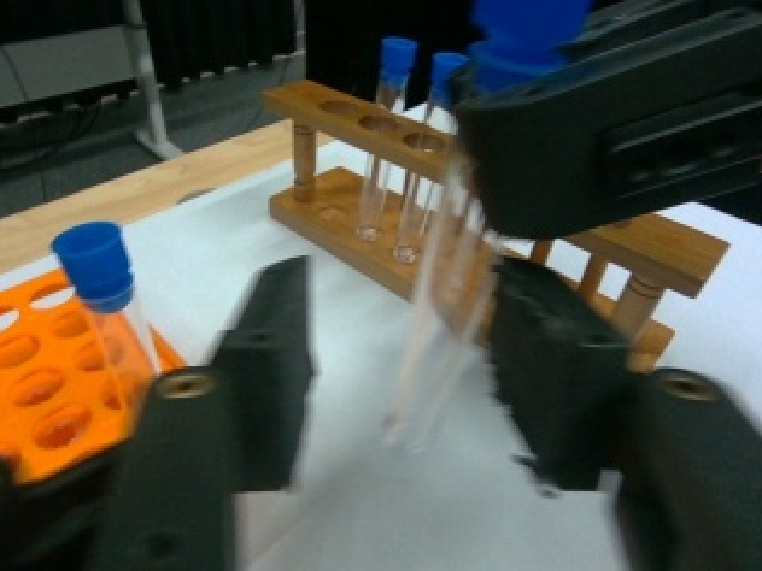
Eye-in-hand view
<question>In a swap of the blue-capped test tube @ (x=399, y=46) and the blue cap @ (x=90, y=249), is the blue cap @ (x=90, y=249)'s trip across the image toward the left or right?
A: left B: right</question>
<answer>B: right</answer>
<question>Would a left-to-right scan of this photo reach the blue cap @ (x=90, y=249) before the blue-capped test tube?
A: no B: yes</question>
<answer>B: yes</answer>
<question>Right or left: which direction should I push the light wooden test-tube rack @ (x=669, y=254) to widen its gap from the photo's centre line?
A: right B: left</question>
<answer>A: right</answer>
<question>When rendering a z-buffer whose values increase with distance from the camera, which has the larger value, the blue-capped test tube or the blue cap @ (x=90, y=249)?
A: the blue cap B: the blue-capped test tube</question>
<answer>B: the blue-capped test tube</answer>
<question>Ranked by vertical place in the image, with rank 1 nearest the top edge, which of the blue cap @ (x=90, y=249) or the blue-capped test tube has the higher-numbered rank?
A: the blue-capped test tube B: the blue cap</question>
<answer>B: the blue cap</answer>
